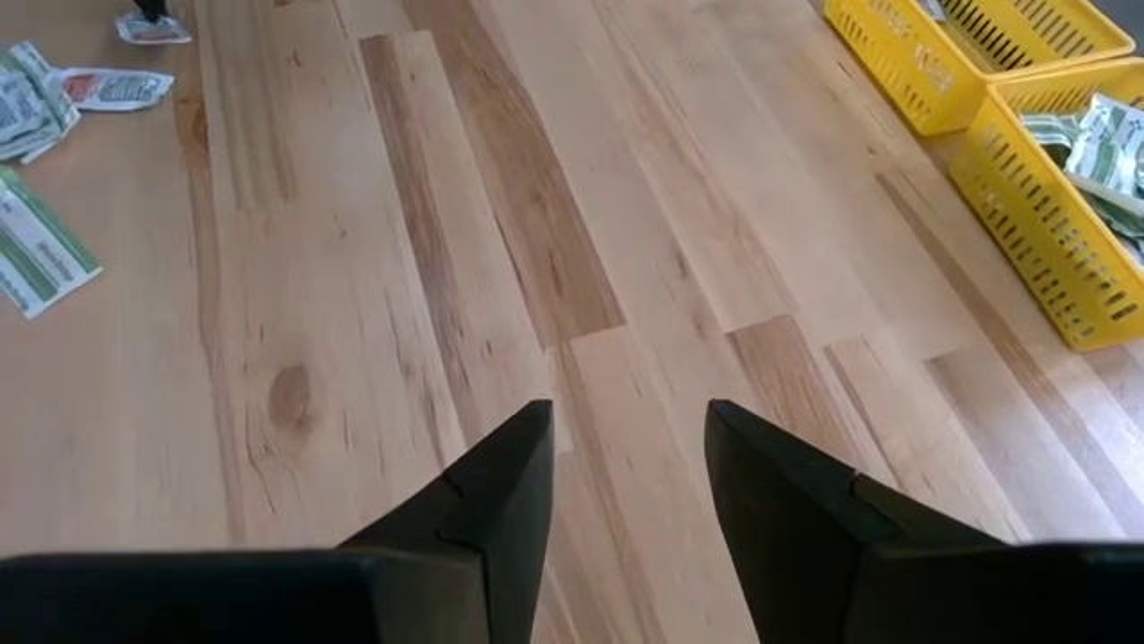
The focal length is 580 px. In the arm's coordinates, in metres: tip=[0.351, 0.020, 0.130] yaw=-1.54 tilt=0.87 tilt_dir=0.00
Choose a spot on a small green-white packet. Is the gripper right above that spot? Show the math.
Small green-white packet: pixel (49, 265)
Spot straight below the gripper: (598, 542)
Gap right in the picture ≈ -0.253 m
Gap up in the picture ≈ 0.114 m
Picture right, in the arm's axes = (cos(yaw), sin(yaw)) = (cos(-1.54), sin(-1.54)) = (0.031, -1.000)
Picture up, in the arm's axes = (-sin(yaw), cos(yaw)) = (1.000, 0.031)
Move = gap right × picture right + gap up × picture up = -0.253 × (0.031, -1.000) + 0.114 × (1.000, 0.031) = (0.106, 0.257) m
Target = tip + move = (0.351, 0.020) + (0.106, 0.257) = (0.457, 0.277) m
Length of the move = √(0.106² + 0.257²) = 0.278 m
Lined up (within 0.02 m)? 0.278 ≥ 0.02, so no
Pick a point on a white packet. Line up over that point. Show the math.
White packet: pixel (145, 33)
Spot straight below the gripper: (598, 542)
Gap right in the picture ≈ -0.266 m
Gap up in the picture ≈ 0.274 m
Picture right, in the arm's axes = (cos(yaw), sin(yaw)) = (cos(-1.54), sin(-1.54)) = (0.031, -1.000)
Picture up, in the arm's axes = (-sin(yaw), cos(yaw)) = (1.000, 0.031)
Move = gap right × picture right + gap up × picture up = -0.266 × (0.031, -1.000) + 0.274 × (1.000, 0.031) = (0.266, 0.274) m
Target = tip + move = (0.351, 0.020) + (0.266, 0.274) = (0.617, 0.294) m
Length of the move = √(0.266² + 0.274²) = 0.382 m
Lined up to begin with (within 0.02 m)? 0.382 ≥ 0.02, so no
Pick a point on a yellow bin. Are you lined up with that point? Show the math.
Yellow bin: pixel (1003, 38)
Spot straight below the gripper: (598, 542)
Gap right in the picture ≈ 0.271 m
Gap up in the picture ≈ 0.317 m
Picture right, in the arm's axes = (cos(yaw), sin(yaw)) = (cos(-1.54), sin(-1.54)) = (0.031, -1.000)
Picture up, in the arm's axes = (-sin(yaw), cos(yaw)) = (1.000, 0.031)
Move = gap right × picture right + gap up × picture up = 0.271 × (0.031, -1.000) + 0.317 × (1.000, 0.031) = (0.325, -0.261) m
Target = tip + move = (0.351, 0.020) + (0.325, -0.261) = (0.676, -0.241) m
Length of the move = √(0.325² + (-0.261)²) = 0.417 m
Lined up (within 0.02 m)? 0.417 ≥ 0.02, so no
